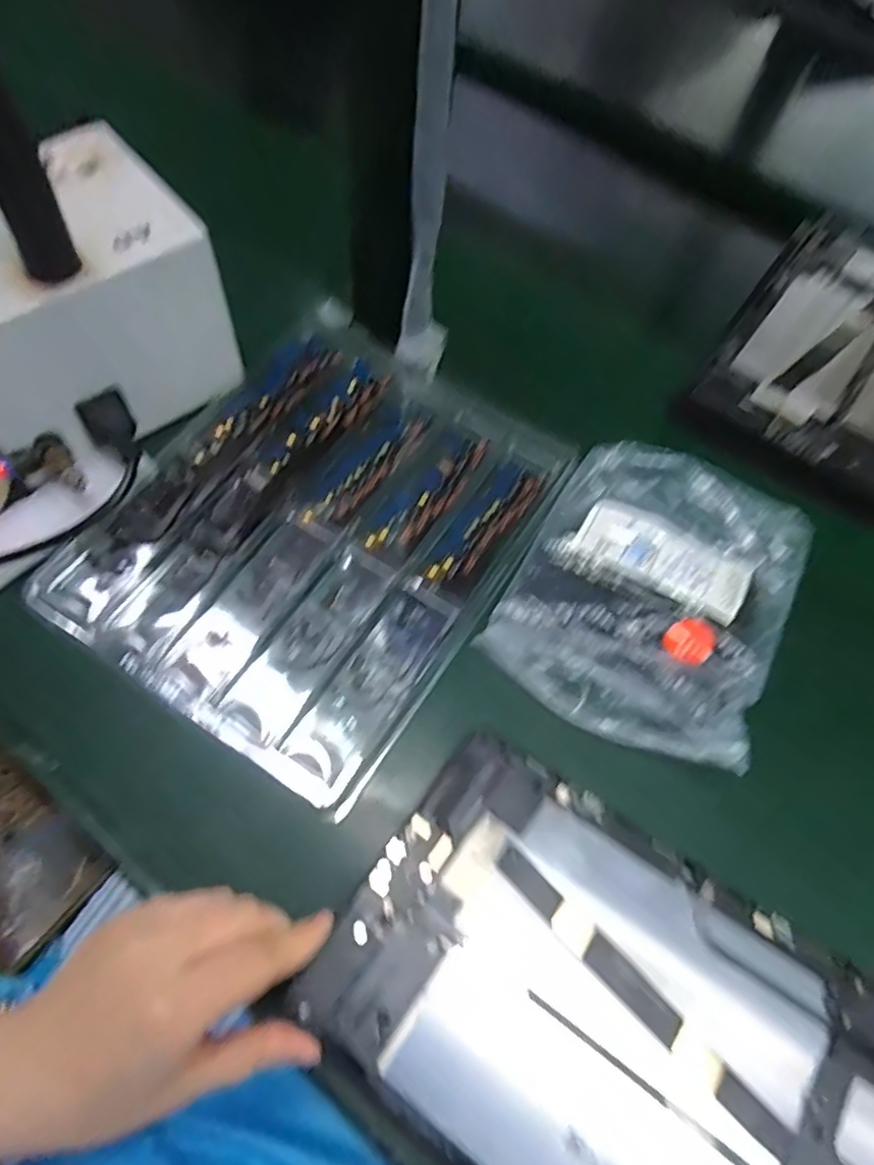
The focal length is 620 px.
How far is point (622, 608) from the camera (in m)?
0.328
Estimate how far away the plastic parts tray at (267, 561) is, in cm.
37.0
